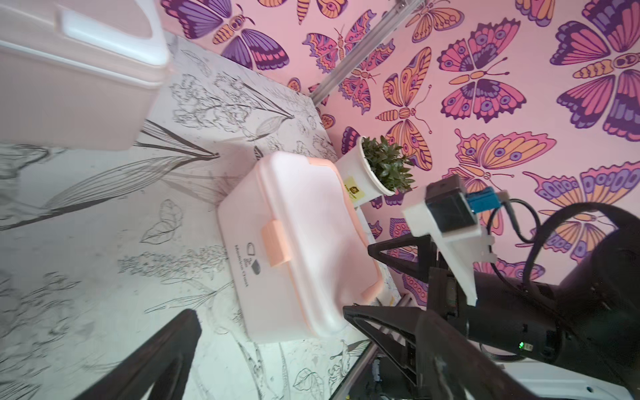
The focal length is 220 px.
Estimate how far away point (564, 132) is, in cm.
49.1
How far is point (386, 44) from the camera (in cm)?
71.7
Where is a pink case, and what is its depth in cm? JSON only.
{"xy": [305, 270], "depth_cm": 23.8}
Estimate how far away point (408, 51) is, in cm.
67.6
